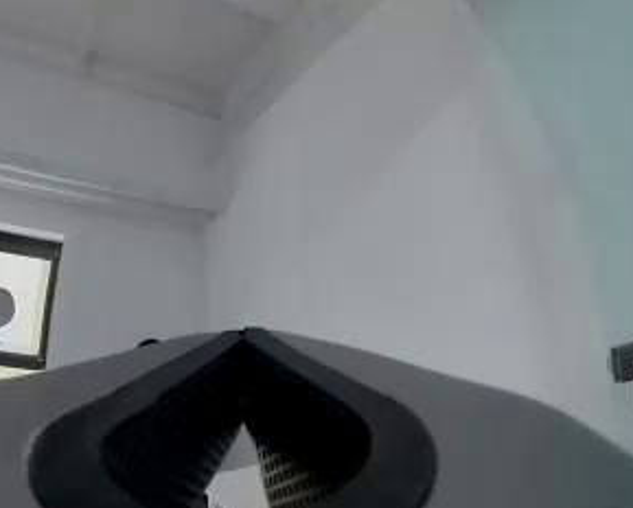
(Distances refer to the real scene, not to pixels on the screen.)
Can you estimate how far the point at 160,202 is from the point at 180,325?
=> about 883mm
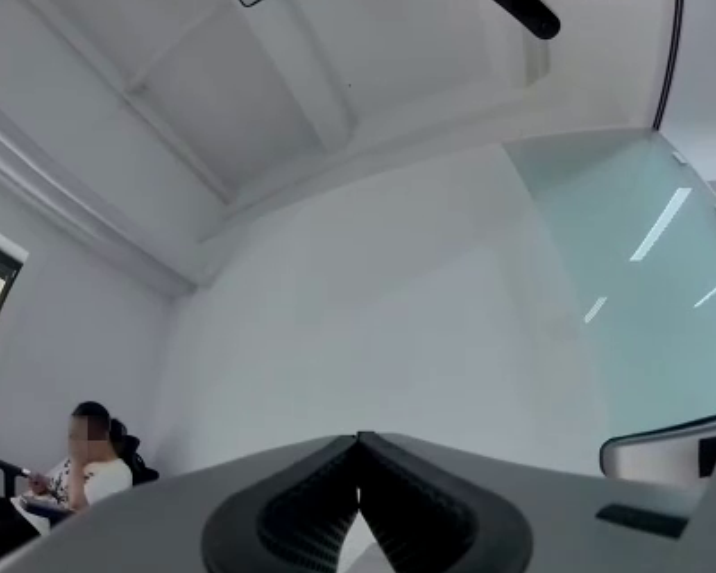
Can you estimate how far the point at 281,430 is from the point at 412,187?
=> about 1334mm
